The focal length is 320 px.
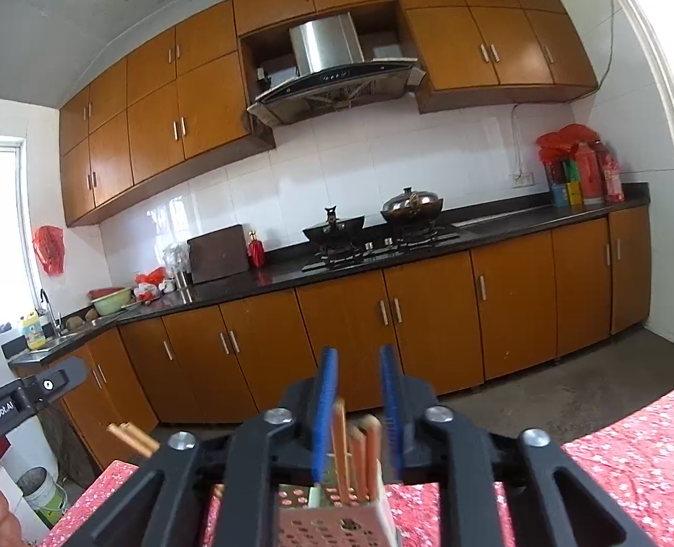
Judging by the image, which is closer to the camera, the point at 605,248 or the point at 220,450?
the point at 220,450

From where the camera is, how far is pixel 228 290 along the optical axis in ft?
4.721

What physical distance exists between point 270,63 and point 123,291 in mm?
1776

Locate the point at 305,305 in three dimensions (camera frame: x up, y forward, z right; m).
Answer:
(-0.134, 1.321, -0.132)

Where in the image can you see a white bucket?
[43,494]

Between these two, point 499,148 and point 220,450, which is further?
point 499,148

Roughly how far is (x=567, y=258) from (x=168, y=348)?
1984mm

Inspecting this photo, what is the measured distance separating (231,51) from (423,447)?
6.043 feet

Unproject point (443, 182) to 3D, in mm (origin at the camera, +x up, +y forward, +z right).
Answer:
(521, 1683, 597)

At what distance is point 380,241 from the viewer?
1.477 metres

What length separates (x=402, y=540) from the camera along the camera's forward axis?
24.9 centimetres

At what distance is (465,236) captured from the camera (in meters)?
1.298

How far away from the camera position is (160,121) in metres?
1.426

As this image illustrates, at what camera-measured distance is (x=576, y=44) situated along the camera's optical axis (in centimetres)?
107.1

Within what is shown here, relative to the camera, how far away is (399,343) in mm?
1315

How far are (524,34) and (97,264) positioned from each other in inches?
125.61

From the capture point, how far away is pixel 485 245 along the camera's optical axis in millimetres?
1192

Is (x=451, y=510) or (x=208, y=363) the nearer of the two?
(x=451, y=510)
